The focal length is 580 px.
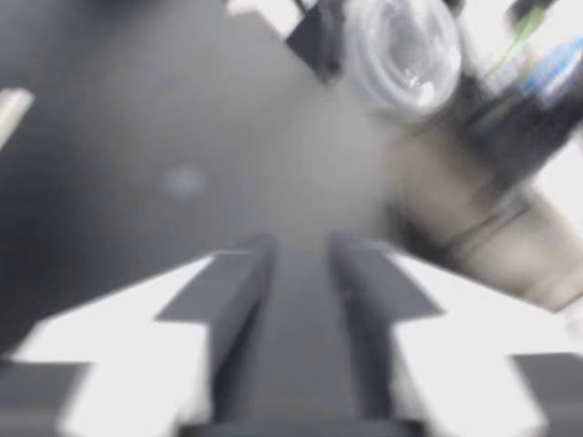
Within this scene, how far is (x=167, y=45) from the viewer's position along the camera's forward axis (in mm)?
426

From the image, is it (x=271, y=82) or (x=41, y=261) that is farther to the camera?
(x=271, y=82)

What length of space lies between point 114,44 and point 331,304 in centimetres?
23.1

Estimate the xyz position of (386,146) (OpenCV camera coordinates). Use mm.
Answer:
(82, -74, 617)

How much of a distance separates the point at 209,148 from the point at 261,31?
0.622ft

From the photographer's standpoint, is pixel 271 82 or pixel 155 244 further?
pixel 271 82

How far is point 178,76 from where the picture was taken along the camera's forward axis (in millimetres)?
416

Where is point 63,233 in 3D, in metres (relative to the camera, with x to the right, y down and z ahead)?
(-0.120, 0.009, 0.283)

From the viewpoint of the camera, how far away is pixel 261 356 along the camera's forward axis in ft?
1.120

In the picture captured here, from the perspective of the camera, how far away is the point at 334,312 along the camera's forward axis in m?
0.412

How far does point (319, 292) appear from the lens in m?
0.410

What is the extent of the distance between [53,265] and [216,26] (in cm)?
28.6

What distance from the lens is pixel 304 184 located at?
465 mm

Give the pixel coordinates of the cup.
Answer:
(400,50)

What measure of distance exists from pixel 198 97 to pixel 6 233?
192 mm

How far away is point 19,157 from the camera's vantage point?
28.7 centimetres

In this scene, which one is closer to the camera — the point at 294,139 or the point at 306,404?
the point at 306,404

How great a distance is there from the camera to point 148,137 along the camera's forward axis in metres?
0.362
